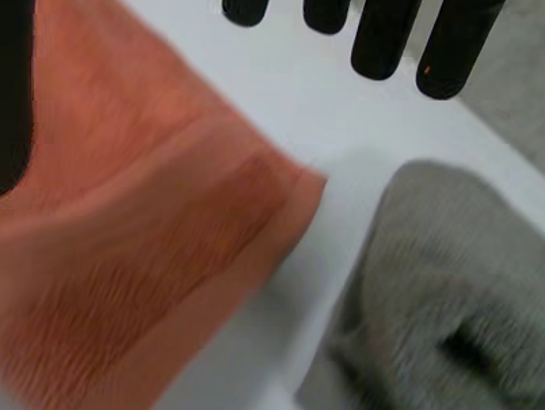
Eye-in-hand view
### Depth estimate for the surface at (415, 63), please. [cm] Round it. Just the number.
61

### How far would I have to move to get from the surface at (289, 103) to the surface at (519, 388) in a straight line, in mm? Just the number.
234

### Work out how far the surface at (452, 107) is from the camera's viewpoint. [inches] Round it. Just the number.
23

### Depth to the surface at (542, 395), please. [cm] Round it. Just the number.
19

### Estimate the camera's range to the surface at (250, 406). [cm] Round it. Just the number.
21

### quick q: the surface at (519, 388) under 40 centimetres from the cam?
Yes.

